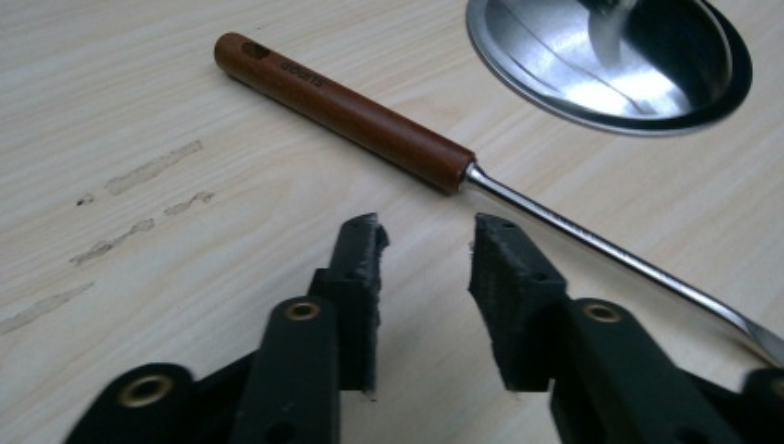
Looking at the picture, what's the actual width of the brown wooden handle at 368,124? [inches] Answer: 0.7 in
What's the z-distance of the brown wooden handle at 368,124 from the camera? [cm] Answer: 16.1 cm
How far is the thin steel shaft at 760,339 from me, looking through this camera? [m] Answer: 0.132 m
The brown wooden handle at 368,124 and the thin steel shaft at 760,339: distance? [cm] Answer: 15.5 cm
